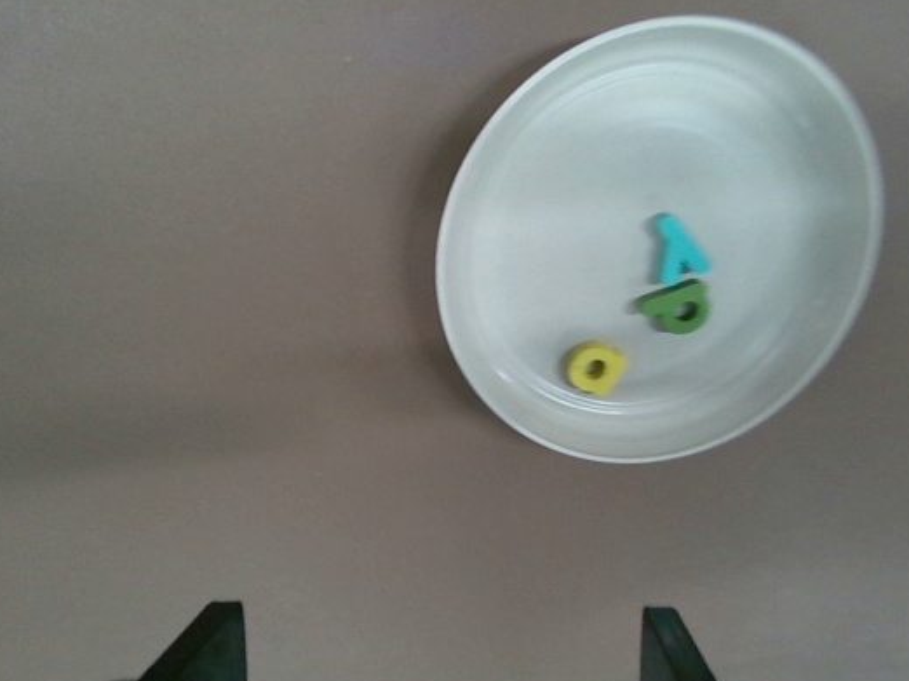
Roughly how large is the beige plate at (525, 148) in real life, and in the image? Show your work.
Physical span ≈ 19.7 cm
Edge pixels: (491, 407), (829, 70)
Apparent span = √((829 − 491)² + (407 − 70)²) = 477 px
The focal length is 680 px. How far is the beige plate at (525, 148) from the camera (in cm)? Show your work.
Distance from the camera = focal length × physical span / apparent span = 680 × 19.7 / 477 = 28.1 cm
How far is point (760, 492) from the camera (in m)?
0.385
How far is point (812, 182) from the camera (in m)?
0.298
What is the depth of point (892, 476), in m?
0.391
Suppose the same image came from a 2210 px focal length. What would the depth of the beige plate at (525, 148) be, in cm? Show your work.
Distance from the camera = focal length × physical span / apparent span = 2210 × 19.7 / 477 = 91.3 cm
